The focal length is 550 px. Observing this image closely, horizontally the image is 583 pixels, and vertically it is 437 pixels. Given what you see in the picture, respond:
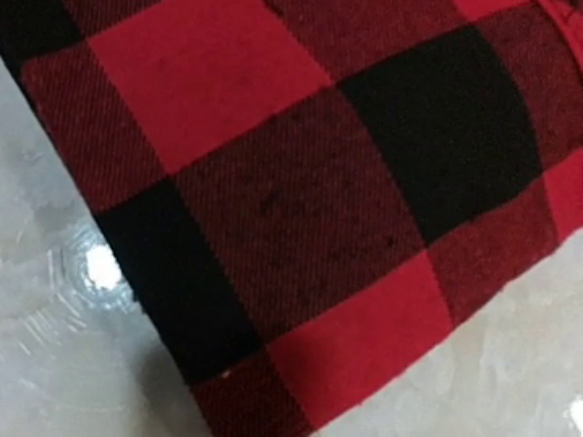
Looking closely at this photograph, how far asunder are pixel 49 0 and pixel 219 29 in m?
0.041

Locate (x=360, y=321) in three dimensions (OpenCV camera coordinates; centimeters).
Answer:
(1.5, 2.1, 11.4)

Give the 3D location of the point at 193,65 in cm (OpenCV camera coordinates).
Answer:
(-2.1, -3.3, 11.4)

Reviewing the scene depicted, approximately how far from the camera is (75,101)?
11.1 cm

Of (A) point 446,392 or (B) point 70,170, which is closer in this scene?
(B) point 70,170

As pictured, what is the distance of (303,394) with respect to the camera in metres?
0.111

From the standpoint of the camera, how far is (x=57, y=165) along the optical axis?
0.123m

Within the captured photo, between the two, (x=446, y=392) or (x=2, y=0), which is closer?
(x=2, y=0)

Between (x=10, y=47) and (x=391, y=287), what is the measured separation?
0.334 feet

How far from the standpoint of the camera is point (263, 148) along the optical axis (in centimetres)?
11.3

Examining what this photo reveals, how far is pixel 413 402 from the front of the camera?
13.1 centimetres

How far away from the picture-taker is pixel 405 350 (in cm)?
12.0

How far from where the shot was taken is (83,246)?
12.0 cm

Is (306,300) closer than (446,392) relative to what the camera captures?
Yes

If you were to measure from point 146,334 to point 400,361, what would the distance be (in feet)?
0.190

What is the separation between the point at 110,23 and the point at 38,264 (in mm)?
58

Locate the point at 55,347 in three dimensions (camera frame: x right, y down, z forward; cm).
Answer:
(-5.3, 2.9, 11.4)

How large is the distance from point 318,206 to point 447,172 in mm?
31

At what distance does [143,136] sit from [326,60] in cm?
4.3

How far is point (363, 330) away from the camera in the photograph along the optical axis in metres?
0.114

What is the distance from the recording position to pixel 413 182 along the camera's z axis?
4.60 inches
